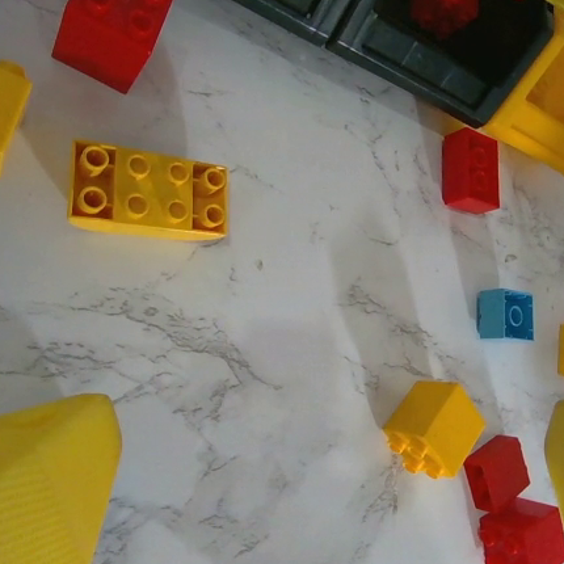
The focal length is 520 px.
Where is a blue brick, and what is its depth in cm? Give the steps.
Pixel: (505, 311)
Endpoints: (476, 314), (533, 314)
Span in the image = 533 - 476 = 57 px
Actual span ~ 3.8 cm
Distance from the camera = focal length * actual span / span in the image = 520 * 3.8 / 57 = 34.7 cm
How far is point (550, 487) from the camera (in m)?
0.36
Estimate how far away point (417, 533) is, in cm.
28.4
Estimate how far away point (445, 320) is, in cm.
32.1
